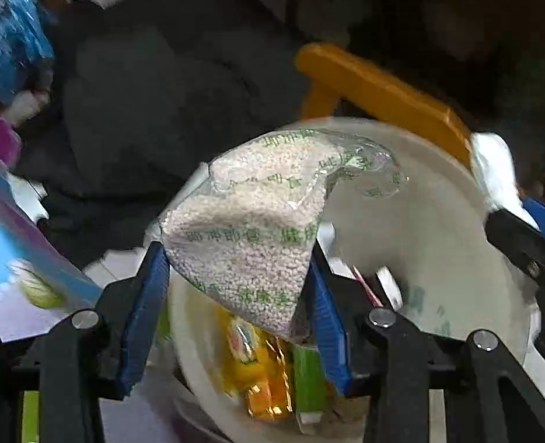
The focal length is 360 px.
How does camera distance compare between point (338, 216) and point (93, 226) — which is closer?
point (338, 216)

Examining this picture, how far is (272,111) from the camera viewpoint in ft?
2.53

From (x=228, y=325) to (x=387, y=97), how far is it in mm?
250

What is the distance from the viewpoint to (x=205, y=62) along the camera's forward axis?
76.8 centimetres

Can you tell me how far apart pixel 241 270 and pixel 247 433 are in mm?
112

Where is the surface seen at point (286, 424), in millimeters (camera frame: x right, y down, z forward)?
(18, 203, 315)

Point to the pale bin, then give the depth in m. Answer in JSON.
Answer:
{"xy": [465, 246], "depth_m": 0.276}

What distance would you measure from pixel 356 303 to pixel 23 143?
97.0 centimetres

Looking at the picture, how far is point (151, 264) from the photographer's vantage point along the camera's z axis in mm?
107

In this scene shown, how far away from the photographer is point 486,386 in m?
0.06

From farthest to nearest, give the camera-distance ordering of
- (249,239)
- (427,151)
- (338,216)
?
(338,216) > (427,151) > (249,239)

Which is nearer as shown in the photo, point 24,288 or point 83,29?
point 24,288

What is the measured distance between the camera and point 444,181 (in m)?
0.27

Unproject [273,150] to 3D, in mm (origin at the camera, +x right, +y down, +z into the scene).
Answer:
(0, -23, 115)

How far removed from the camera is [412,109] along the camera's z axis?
0.29 meters

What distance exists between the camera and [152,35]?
0.75m

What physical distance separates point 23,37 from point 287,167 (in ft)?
2.81

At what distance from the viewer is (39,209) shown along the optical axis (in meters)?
0.72
